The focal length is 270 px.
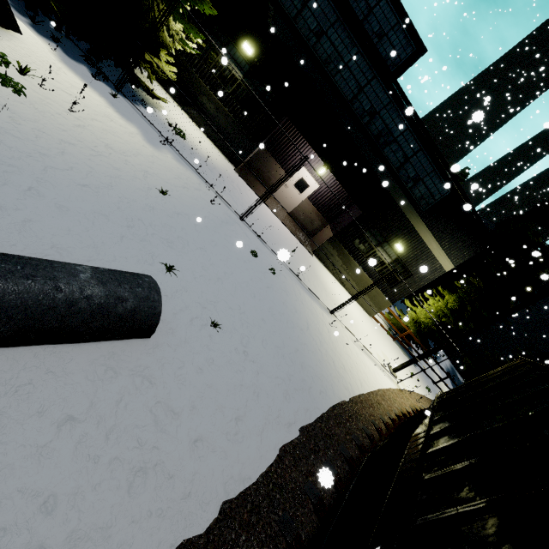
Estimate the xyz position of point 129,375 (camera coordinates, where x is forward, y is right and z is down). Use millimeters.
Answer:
(3441, -1823, 1264)

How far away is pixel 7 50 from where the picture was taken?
5.41 meters

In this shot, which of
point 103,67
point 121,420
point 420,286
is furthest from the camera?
point 420,286

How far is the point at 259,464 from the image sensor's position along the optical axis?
414 centimetres

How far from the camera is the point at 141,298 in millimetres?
3699

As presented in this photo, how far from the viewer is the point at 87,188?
16.0ft

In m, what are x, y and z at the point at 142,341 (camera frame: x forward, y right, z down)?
(3.88, -1.86, 0.95)

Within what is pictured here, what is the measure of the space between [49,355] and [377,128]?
1445cm

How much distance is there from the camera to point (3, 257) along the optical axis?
2713 millimetres

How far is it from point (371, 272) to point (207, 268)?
1217cm

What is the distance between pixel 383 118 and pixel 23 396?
14984 millimetres

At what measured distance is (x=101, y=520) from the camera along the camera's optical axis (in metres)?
2.47

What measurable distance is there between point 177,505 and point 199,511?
0.30 meters

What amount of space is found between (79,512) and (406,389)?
14.4m

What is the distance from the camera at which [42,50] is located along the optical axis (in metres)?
6.34

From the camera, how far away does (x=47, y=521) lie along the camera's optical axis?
2.22 m

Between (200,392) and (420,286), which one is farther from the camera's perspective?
(420,286)

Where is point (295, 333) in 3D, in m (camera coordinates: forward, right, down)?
(7.81, 0.60, 1.67)

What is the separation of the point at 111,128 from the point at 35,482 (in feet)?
23.9

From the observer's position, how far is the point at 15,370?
2629mm

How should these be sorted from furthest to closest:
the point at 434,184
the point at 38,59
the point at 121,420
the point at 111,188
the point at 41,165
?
1. the point at 434,184
2. the point at 38,59
3. the point at 111,188
4. the point at 41,165
5. the point at 121,420

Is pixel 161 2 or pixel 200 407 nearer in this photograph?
pixel 200 407

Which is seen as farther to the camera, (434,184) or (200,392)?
(434,184)
